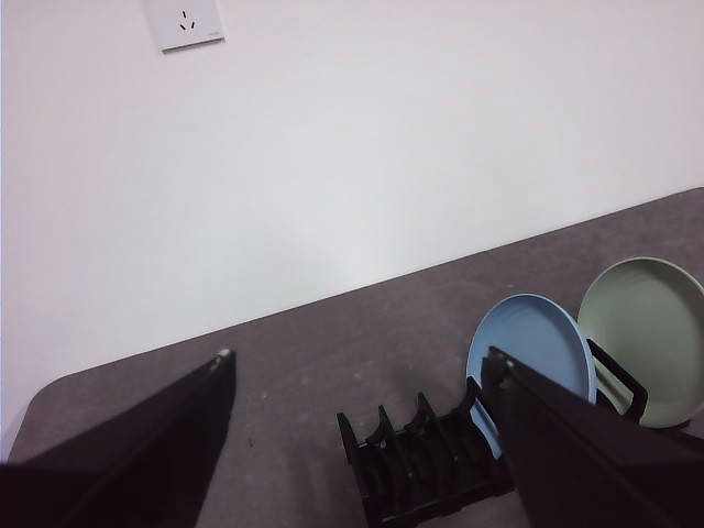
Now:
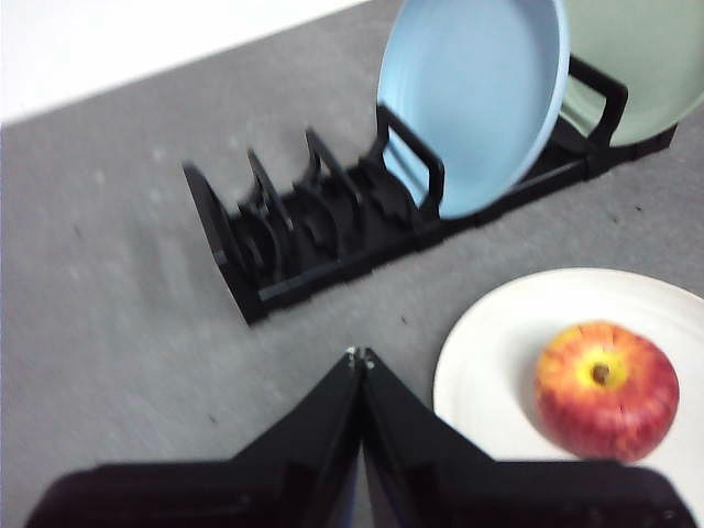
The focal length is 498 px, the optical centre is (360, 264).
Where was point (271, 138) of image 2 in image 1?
[385, 376]
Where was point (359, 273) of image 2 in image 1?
[452, 511]
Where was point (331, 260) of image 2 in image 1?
[433, 498]
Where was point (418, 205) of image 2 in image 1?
[496, 457]
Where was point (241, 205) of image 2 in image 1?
[369, 442]
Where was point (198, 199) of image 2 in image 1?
[347, 445]
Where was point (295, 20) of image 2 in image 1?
[403, 272]
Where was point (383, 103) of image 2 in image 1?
[471, 377]
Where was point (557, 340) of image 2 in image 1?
out of view
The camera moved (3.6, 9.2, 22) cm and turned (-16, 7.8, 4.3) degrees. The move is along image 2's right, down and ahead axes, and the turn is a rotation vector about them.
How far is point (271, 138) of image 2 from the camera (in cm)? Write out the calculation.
Match in image 1: (385, 376)
Lens distortion: small
With the camera's turn undone = (385, 376) rotated by (16, -7.8, -4.3) degrees = (320, 235)
Shift in y = 235 − 138 = 97 px
Pixels from centre = 235 − 264 = -29 px
Depth = (focal length × move down − pixels from centre × move ahead) / shift = (498 × 9.2 − (-29) × 22) / 97 = (4581.6 − (-638)) / 97 = 5219.6 / 97 = 53.8 cm
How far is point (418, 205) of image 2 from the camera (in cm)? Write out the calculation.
Match in image 1: (496, 457)
Lens distortion: small
With the camera's turn undone = (496, 457) rotated by (16, -7.8, -4.3) degrees = (427, 299)
Shift in y = 299 − 205 = 94 px
Pixels from centre = 299 − 264 = 35 px
Depth = (focal length × move down − pixels from centre × move ahead) / shift = (498 × 9.2 − 35 × 22) / 94 = (4581.6 − 770) / 94 = 3811.6 / 94 = 40.5 cm
